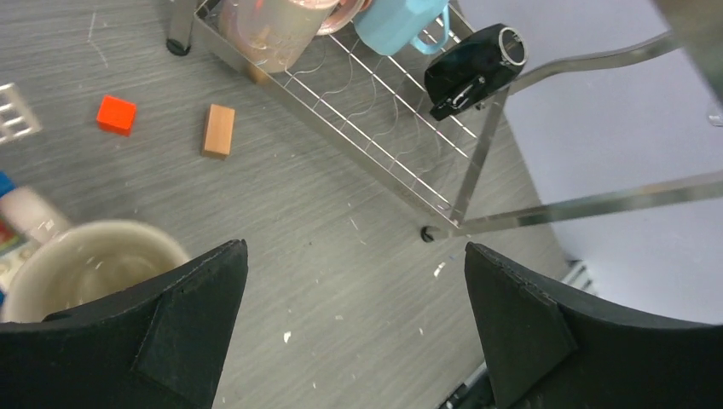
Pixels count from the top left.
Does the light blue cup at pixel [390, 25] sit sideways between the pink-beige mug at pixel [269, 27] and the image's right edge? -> yes
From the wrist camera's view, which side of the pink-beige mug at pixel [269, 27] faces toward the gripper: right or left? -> right
